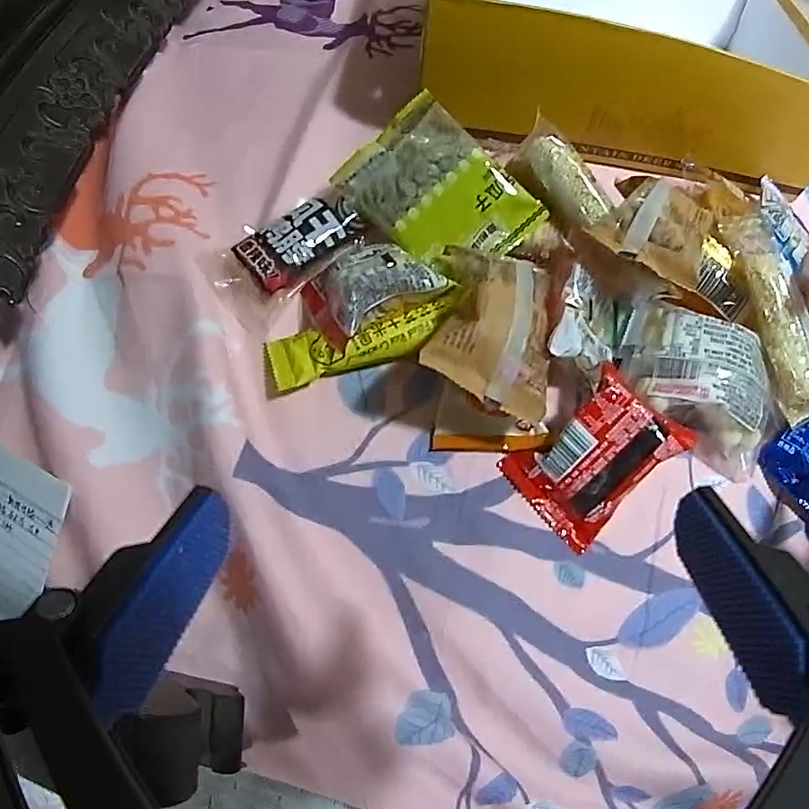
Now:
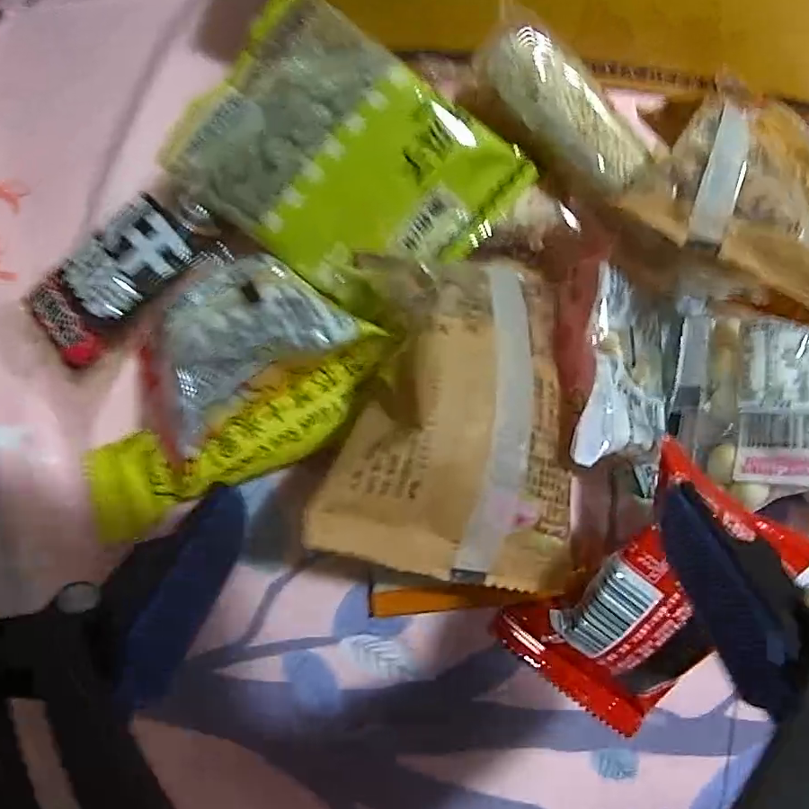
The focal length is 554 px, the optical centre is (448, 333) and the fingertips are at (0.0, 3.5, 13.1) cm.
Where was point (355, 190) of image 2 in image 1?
[448, 213]
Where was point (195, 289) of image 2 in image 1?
[352, 255]
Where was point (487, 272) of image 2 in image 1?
[516, 262]
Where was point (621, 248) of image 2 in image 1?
[590, 259]
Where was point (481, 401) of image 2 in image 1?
[506, 316]
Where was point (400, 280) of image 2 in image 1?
[469, 261]
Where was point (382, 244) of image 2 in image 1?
[461, 243]
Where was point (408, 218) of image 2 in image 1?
[475, 232]
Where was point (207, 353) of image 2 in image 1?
[366, 285]
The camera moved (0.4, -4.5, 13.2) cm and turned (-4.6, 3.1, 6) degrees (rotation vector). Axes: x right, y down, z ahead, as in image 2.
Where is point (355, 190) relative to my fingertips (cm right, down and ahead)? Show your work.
Match in image 1: (448, 213)
Lens distortion: small
Without the rotation = (448, 213) rotated by (4.6, -3.1, -6) degrees = (403, 168)
Disparity in x = 403 - 355 = 48 px
Pixels from centre = 403 - 448 = -45 px
Depth = (focal length × move right - pixels from centre × move ahead) / disparity = (554 × 0.4 - (-45) × 13.2) / 48 = (221.6 - (-594)) / 48 = 815.6 / 48 = 17.0 cm
Right of the camera ≈ -3.0 cm
Down from the camera ≈ -4.5 cm
Offset = (right, down, depth) - fingertips = (-3.0, -4.5, 17.0) - (0.0, 3.5, 13.1) = (-3.0, -8.0, 3.9) cm
Between the fingers? no
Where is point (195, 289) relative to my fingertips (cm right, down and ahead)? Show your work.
Match in image 1: (352, 255)
Lens distortion: too large to triangulate
Depth by eye ≈ 15.4 cm
Right of the camera ≈ -7.6 cm
Down from the camera ≈ -1.3 cm
Offset = (right, down, depth) - fingertips = (-7.6, -1.3, 15.4) - (0.0, 3.5, 13.1) = (-7.6, -4.8, 2.3) cm
Between the fingers? no
